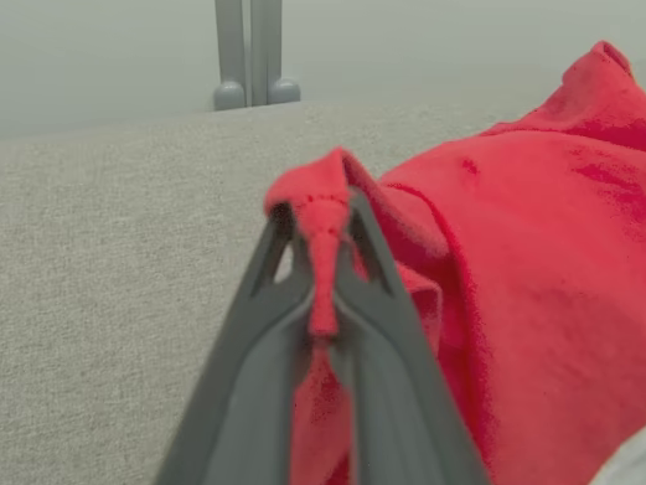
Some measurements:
**Question:** If I'm looking through this camera, how far away is the surface at (300,17) in centimeters?
**Answer:** Approximately 71.3 centimetres.

**Question:** How far into the scene is the surface at (413,342), counting from the camera in centimeters?
**Answer:** Roughly 7.5 centimetres.

**Question:** What distance is the surface at (477,47) from the camera at in centimeters?
**Answer:** Estimated at 82.2 centimetres.

**Question:** What distance separates the surface at (181,86) from the camera in centimeters?
**Answer:** Approximately 73.2 centimetres.

**Question:** How much distance separates the camera from the surface at (30,329) in centimeters?
**Answer:** I'd estimate 27.2 centimetres.

**Question:** How much farther from the camera is the surface at (9,321) than the surface at (593,137) in centimeters?
**Answer:** Around 8.5 centimetres, I think.

